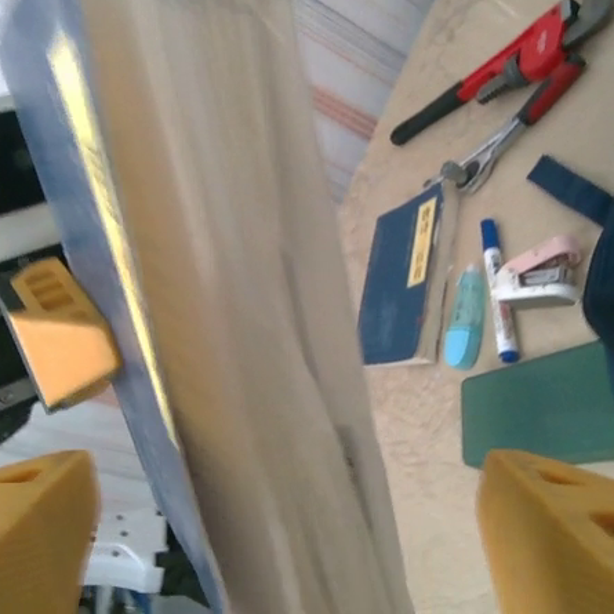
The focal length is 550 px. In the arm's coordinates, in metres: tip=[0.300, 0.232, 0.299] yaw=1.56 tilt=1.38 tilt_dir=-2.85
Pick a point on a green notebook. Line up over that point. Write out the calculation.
Green notebook: at (549, 399)
Spot straight below the gripper: right of the image
Offset right in the image ~ -0.099 m
Offset up in the image ~ 0.148 m
Image right, in the arm's axes = (cos(yaw), sin(yaw)) = (cos(1.56), sin(1.56)) = (0.011, 1.000)
Image up, in the arm's axes = (-sin(yaw), cos(yaw)) = (-1.000, 0.011)
Move = offset right * image right + offset up * image up = -0.099 * (0.011, 1.000) + 0.148 * (-1.000, 0.011) = (-0.149, -0.097) m
Goal = tip + move = (0.300, 0.232) + (-0.149, -0.097) = (0.151, 0.135) m
Distance to move = sqrt((-0.149)**2 + (-0.097)**2) = 0.178 m
Lined up to begin with (within 0.02 m)? 0.178 >= 0.02, so no
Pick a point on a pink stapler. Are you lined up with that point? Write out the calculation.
Pink stapler: at (537, 272)
Spot straight below the gripper: right of the image
Offset right in the image ~ -0.069 m
Offset up in the image ~ 0.237 m
Image right, in the arm's axes = (cos(yaw), sin(yaw)) = (cos(1.56), sin(1.56)) = (0.011, 1.000)
Image up, in the arm's axes = (-sin(yaw), cos(yaw)) = (-1.000, 0.011)
Move = offset right * image right + offset up * image up = -0.069 * (0.011, 1.000) + 0.237 * (-1.000, 0.011) = (-0.238, -0.066) m
Goal = tip + move = (0.300, 0.232) + (-0.238, -0.066) = (0.062, 0.166) m
Distance to move = sqrt((-0.238)**2 + (-0.066)**2) = 0.247 m
Lined up (within 0.02 m)? 0.247 >= 0.02, so no
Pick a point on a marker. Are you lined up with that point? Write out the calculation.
Marker: at (491, 290)
Spot straight below the gripper: right of the image
Offset right in the image ~ -0.109 m
Offset up in the image ~ 0.249 m
Image right, in the arm's axes = (cos(yaw), sin(yaw)) = (cos(1.56), sin(1.56)) = (0.011, 1.000)
Image up, in the arm's axes = (-sin(yaw), cos(yaw)) = (-1.000, 0.011)
Move = offset right * image right + offset up * image up = -0.109 * (0.011, 1.000) + 0.249 * (-1.000, 0.011) = (-0.250, -0.106) m
Goal = tip + move = (0.300, 0.232) + (-0.250, -0.106) = (0.050, 0.126) m
Distance to move = sqrt((-0.250)**2 + (-0.106)**2) = 0.272 m
Lined up (within 0.02 m)? 0.272 >= 0.02, so no
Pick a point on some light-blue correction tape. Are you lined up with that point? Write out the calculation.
Light-blue correction tape: at (464, 318)
Spot straight below the gripper: right of the image
Offset right in the image ~ -0.147 m
Offset up in the image ~ 0.250 m
Image right, in the arm's axes = (cos(yaw), sin(yaw)) = (cos(1.56), sin(1.56)) = (0.011, 1.000)
Image up, in the arm's axes = (-sin(yaw), cos(yaw)) = (-1.000, 0.011)
Move = offset right * image right + offset up * image up = -0.147 * (0.011, 1.000) + 0.250 * (-1.000, 0.011) = (-0.252, -0.144) m
Goal = tip + move = (0.300, 0.232) + (-0.252, -0.144) = (0.048, 0.088) m
Distance to move = sqrt((-0.252)**2 + (-0.144)**2) = 0.290 m
Lined up (within 0.02 m)? 0.290 >= 0.02, so no
